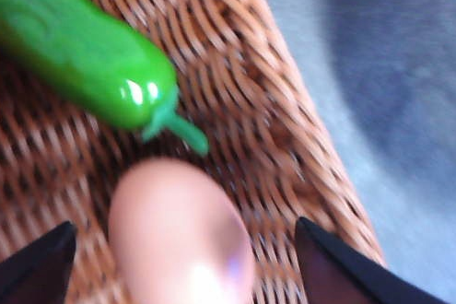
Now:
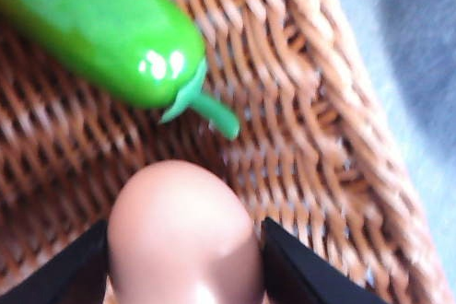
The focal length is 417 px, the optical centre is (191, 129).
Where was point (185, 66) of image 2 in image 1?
[160, 92]
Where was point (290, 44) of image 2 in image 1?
[246, 74]
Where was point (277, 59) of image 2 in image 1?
[237, 87]
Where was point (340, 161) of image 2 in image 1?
[295, 174]
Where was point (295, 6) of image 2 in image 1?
[248, 43]
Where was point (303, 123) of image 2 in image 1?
[262, 142]
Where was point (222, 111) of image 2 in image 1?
[193, 130]
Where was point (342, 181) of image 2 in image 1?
[298, 193]
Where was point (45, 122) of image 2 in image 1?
[40, 146]
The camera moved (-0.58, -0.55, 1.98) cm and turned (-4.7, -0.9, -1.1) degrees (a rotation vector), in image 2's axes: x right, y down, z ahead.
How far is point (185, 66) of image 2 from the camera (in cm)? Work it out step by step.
Match in image 1: (160, 92)
Lens distortion: small
Without the rotation = (160, 92) rotated by (4.7, 0.9, 1.1) degrees = (167, 57)
Parallax in x = 167 - 185 = -18 px
Pixels from centre = 167 - 191 = -24 px
Depth = (focal length × move right - pixels from centre × move ahead) / parallax = (417 × (-0.58) - (-24) × 1.98) / (-18) = (-241.86 - (-47.52)) / (-18) = -194.34 / (-18) = 10.8 cm
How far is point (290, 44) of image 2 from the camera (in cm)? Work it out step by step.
Match in image 1: (246, 74)
Lens distortion: small
Without the rotation = (246, 74) rotated by (4.7, 0.9, 1.1) degrees = (255, 40)
Parallax in x = 255 - 290 = -35 px
Pixels from centre = 255 - 191 = 64 px
Depth = (focal length × move right - pixels from centre × move ahead) / parallax = (417 × (-0.58) - 64 × 1.98) / (-35) = (-241.86 - 126.72) / (-35) = -368.58 / (-35) = 10.5 cm
